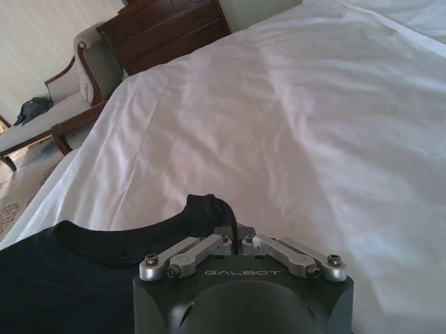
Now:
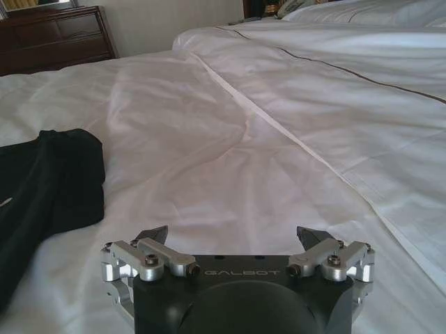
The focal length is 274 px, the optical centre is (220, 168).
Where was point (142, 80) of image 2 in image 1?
[308, 63]
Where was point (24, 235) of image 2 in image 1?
out of view
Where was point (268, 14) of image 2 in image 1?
out of view
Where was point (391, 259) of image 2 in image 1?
out of view
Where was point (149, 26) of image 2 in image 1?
out of view
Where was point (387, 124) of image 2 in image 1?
out of view
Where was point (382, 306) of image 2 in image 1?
out of view
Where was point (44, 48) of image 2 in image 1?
[161, 26]
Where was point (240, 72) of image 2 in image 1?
out of view
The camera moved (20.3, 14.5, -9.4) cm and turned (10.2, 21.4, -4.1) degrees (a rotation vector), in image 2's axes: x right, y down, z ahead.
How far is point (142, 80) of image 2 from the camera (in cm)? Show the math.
Match in image 1: (308, 63)
Lens distortion: small
With the camera's turn undone = (308, 63) rotated by (-10.2, -21.4, 4.1) degrees = (206, 122)
Parallax in x = 206 - 142 = 64 px
Pixels from centre = 206 - 220 = -14 px
Depth = (focal length · move right - pixels from centre · move ahead) / parallax = (274 · 20.3 - (-14) · (-9.4)) / 64 = (5562.2 - 131.6) / 64 = 5430.6 / 64 = 84.9 cm
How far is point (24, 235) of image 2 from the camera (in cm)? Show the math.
Match in image 1: out of view, so can't triangulate
Depth by eye ≈ 32.3 cm
